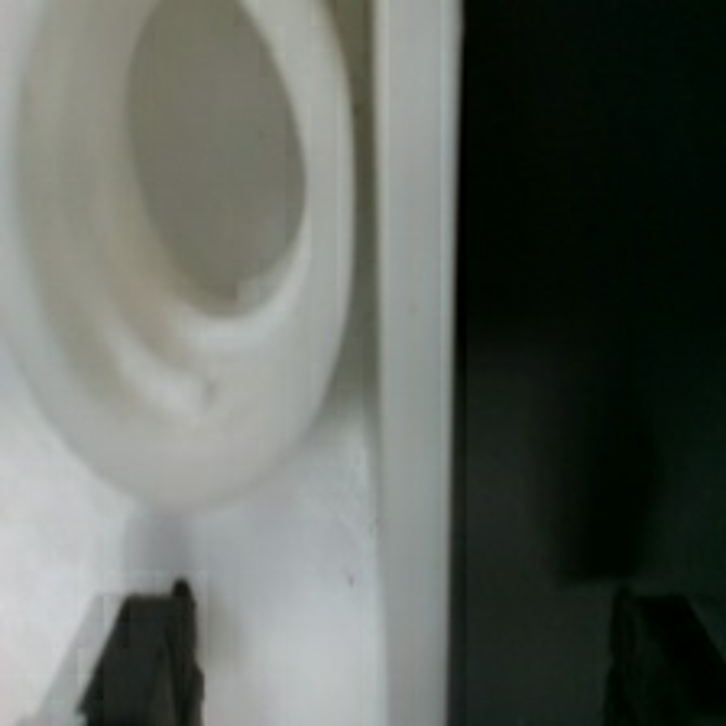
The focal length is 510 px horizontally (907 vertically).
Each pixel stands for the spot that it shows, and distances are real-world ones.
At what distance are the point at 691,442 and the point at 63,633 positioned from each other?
4.36 inches

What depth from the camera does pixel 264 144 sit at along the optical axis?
0.07 metres

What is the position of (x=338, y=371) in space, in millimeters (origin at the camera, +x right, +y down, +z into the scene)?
(-5, 1, 82)

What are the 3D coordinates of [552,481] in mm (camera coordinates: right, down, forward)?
(31, 12, 88)

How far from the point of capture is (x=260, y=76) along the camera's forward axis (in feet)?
0.23

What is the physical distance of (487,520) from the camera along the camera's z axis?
0.09 metres

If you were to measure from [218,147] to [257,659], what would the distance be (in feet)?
0.17

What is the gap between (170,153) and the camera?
0.07 metres

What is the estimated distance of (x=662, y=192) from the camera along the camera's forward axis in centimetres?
7.7

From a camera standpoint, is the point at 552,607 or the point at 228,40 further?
the point at 552,607

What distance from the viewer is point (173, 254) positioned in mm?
76

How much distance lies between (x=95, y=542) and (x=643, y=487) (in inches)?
3.69

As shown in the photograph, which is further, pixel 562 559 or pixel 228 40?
pixel 562 559

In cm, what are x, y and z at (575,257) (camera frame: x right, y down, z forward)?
(3.2, -0.9, 7.9)

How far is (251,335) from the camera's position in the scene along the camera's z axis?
0.240 ft

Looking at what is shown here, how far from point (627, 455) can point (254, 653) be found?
0.07 meters

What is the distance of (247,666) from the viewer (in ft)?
0.31

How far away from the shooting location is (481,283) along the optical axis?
7.9 centimetres

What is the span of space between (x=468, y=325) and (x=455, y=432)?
1.1 cm
